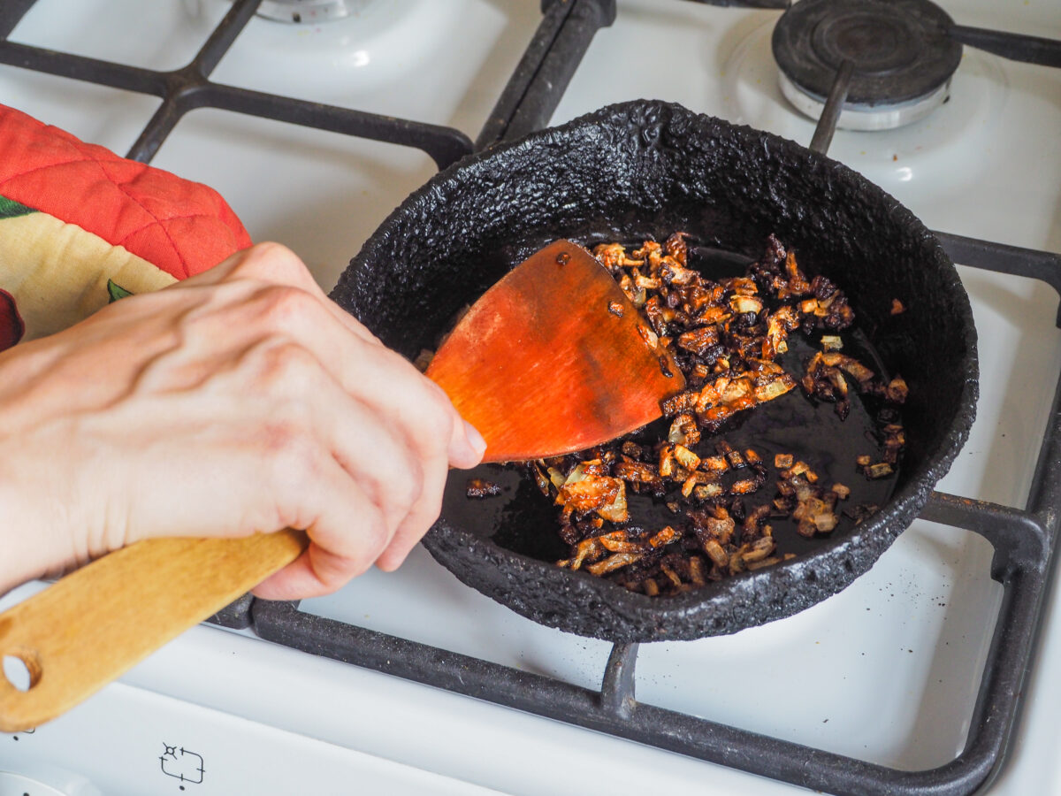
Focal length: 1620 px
Judging by the image, how wide do you think the wooden spatula at [553, 360] is? No need to be exact. Don't use digits.
Seventy-four millimetres
Would a 500 millimetres slot accommodate the black frying pan at [720, 212] widthwise?
Yes
